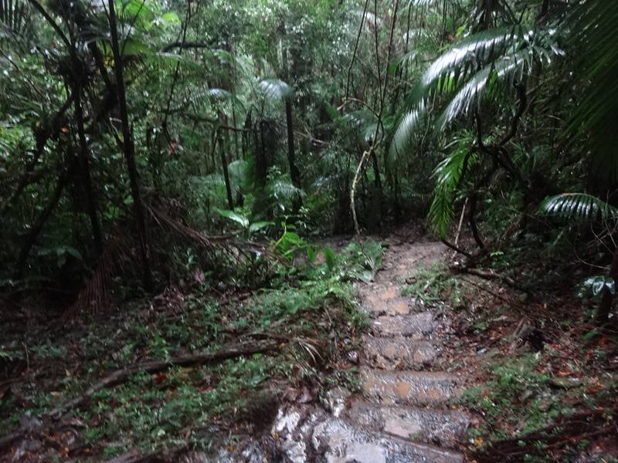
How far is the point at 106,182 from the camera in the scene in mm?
4887

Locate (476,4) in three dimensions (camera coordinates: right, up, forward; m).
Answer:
(1.93, 2.63, 4.96)

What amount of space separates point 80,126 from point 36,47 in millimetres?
835

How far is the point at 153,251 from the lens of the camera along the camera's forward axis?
4879 mm

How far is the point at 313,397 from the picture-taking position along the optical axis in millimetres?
2854

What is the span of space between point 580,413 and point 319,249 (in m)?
4.11

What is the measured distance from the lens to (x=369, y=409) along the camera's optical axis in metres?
2.82

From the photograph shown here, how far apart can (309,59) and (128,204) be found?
4.72 m

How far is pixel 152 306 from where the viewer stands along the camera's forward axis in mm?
4422

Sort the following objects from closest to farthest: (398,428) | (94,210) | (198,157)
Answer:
(398,428) → (94,210) → (198,157)

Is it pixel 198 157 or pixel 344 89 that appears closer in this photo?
pixel 198 157

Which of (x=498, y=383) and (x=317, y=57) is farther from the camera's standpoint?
(x=317, y=57)

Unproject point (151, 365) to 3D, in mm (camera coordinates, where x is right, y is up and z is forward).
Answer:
(-1227, -1041, 3338)

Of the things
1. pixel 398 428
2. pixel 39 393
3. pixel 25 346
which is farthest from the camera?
pixel 25 346

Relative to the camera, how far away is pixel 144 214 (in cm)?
479

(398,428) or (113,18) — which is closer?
(398,428)

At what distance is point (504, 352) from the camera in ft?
10.7

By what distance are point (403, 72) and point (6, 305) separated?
22.8 feet

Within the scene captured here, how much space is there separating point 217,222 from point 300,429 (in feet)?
14.0

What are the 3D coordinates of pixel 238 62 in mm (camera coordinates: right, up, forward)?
(-1102, 2645, 6703)

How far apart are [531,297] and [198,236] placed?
3629 mm

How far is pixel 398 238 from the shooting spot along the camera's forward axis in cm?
769

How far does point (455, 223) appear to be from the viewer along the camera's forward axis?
6.66 m
